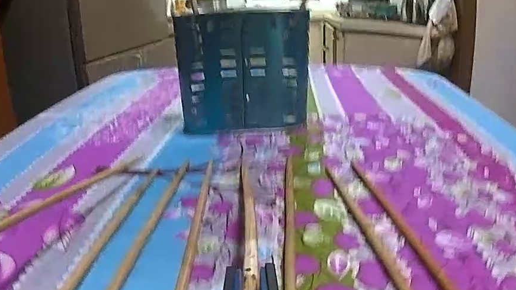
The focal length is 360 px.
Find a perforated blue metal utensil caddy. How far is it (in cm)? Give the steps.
Location: (243, 63)
Edges: (179, 75), (307, 64)
Apparent size = √((307 − 179)² + (75 − 64)²) = 128 px
True size ≈ 14.2 cm
Depth = focal length × true size / apparent size = 360 × 14.2 / 128 = 39.9 cm
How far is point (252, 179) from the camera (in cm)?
31.6
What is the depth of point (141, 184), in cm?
31.7
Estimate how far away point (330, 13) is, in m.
2.649
